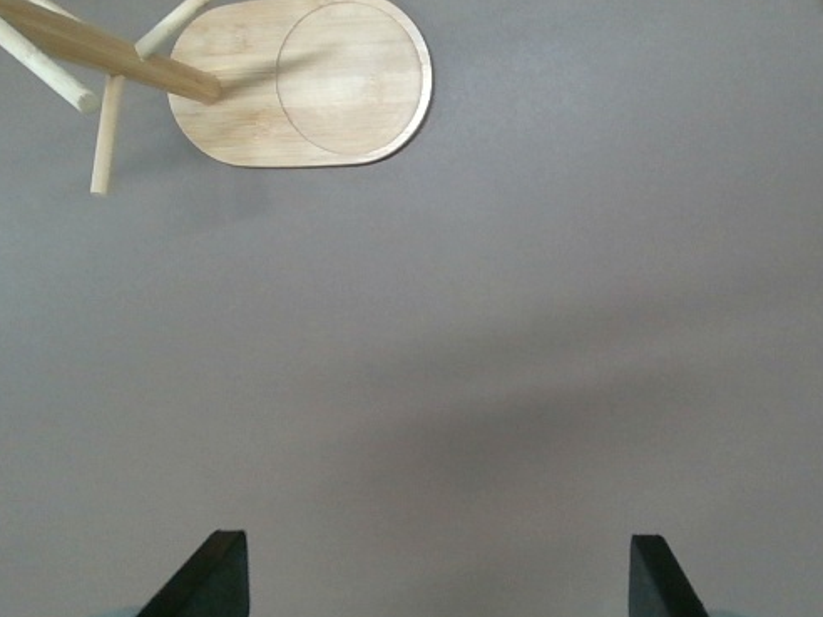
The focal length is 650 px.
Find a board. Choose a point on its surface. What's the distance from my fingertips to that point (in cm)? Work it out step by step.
Where the fingertips would meet: pixel (441, 546), depth: about 16.4 cm
Board: pixel (322, 72), depth: about 52.4 cm
Ahead = object depth - fingertip depth = 52.4 - 16.4 = 36.0 cm
Right of the fingertips: about -11.9 cm
Down from the fingertips: about -24.8 cm
Distance = sqrt(ahead^2 + right^2 + down^2) = sqrt(36.0^2 + (-11.9)^2 + (-24.8)^2) = 45.3 cm
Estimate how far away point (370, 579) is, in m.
0.60
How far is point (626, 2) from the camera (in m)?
0.51
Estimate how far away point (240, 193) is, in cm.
54.9
